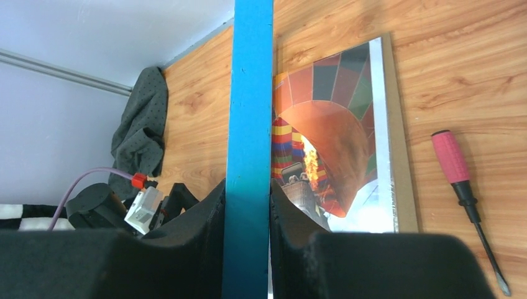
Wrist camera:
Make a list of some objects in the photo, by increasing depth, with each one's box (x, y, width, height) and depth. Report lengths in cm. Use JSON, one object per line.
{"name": "red screwdriver", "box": [431, 130, 80, 167], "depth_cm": 26.9}
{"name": "hot air balloon puzzle", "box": [272, 37, 126, 195], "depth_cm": 38.6}
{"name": "dark gray cloth", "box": [109, 67, 59, 133], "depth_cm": 73.3}

